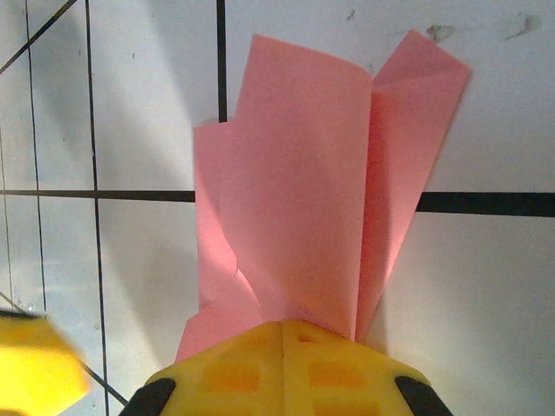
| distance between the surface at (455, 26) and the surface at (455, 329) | 5.7cm. |
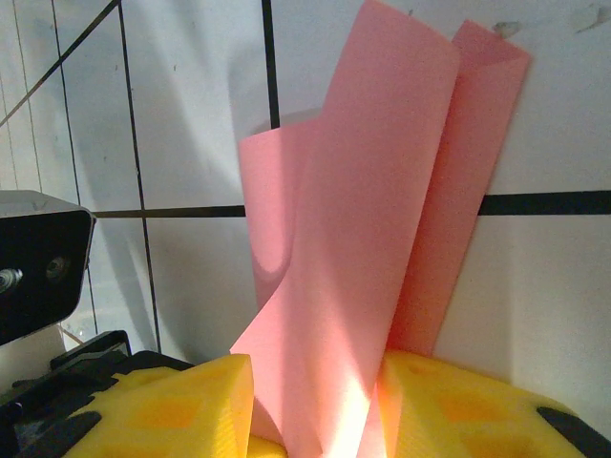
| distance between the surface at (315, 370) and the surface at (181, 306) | 9.3cm. |
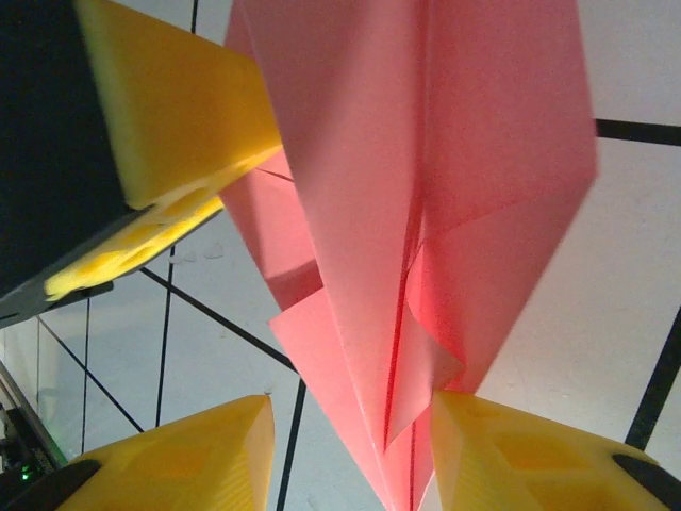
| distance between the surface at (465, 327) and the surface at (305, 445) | 9.3cm. |
